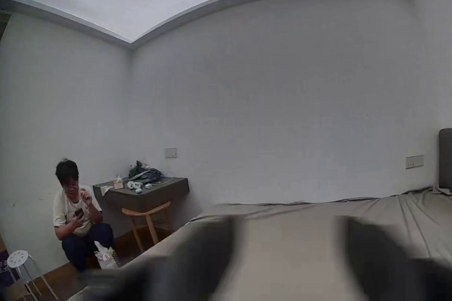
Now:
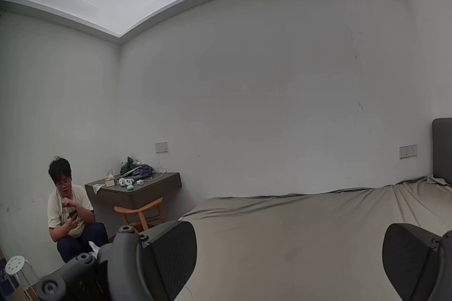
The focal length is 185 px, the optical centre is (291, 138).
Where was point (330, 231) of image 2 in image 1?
[335, 240]
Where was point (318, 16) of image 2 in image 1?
[327, 26]
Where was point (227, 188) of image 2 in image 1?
[234, 195]
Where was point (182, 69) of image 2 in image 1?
[192, 76]
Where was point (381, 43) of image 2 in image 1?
[388, 53]
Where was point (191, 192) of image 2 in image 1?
[198, 197]
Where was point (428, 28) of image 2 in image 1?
[435, 38]
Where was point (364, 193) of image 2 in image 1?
[369, 202]
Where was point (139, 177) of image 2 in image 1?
[148, 181]
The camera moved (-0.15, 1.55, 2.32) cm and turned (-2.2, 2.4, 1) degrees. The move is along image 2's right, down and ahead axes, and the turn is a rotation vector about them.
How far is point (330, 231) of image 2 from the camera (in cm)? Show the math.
Same point in image 1: (335, 240)
Lens distortion: too large to triangulate
Depth by eye ≈ 85.7 cm
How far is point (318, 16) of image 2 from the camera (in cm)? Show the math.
Same point in image 1: (327, 26)
Lens distortion: too large to triangulate
Depth by eye ≈ 131.0 cm
